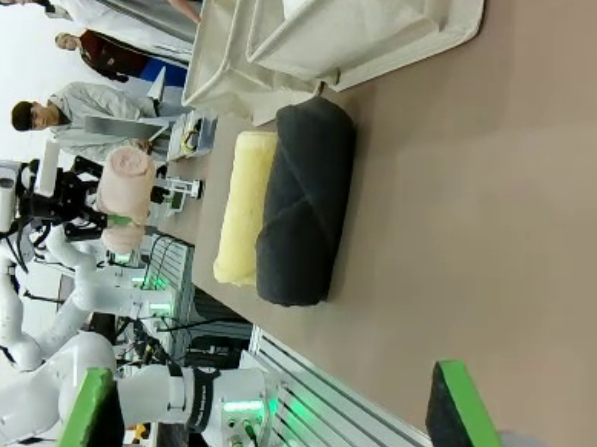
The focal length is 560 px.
For the dark grey towel, the width is 0.08 m.
The actual length of the dark grey towel is close to 0.21 m.
The z-distance from the camera to the dark grey towel is 0.56 m.
